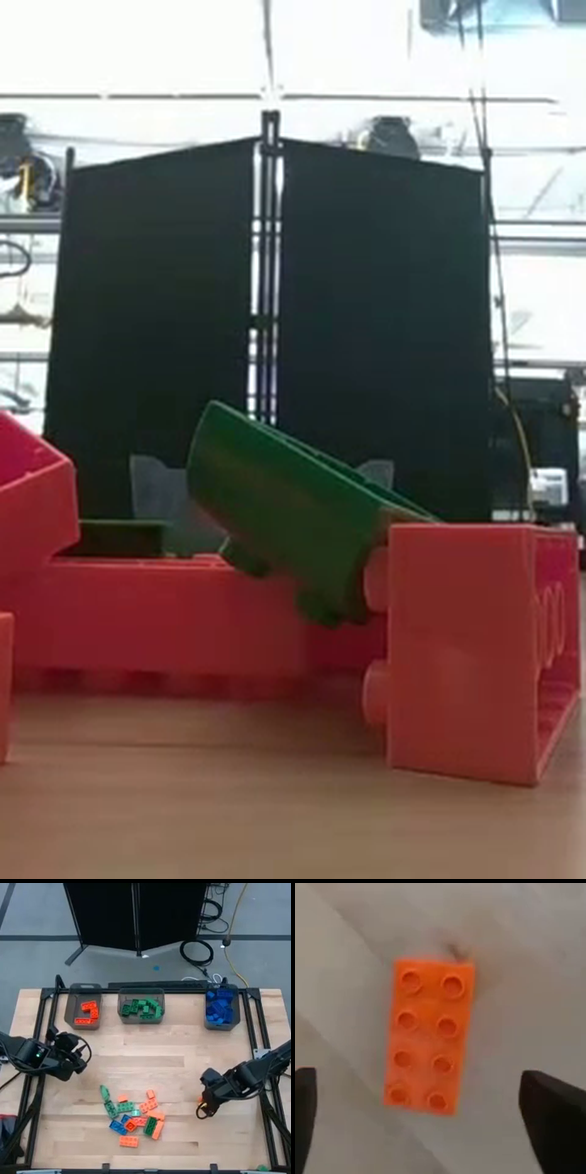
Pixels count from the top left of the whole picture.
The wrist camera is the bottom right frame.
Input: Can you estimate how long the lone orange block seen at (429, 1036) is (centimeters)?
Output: 6.0 cm
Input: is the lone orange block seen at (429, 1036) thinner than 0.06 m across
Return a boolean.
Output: True
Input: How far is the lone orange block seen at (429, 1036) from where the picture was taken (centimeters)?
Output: 15.3 cm
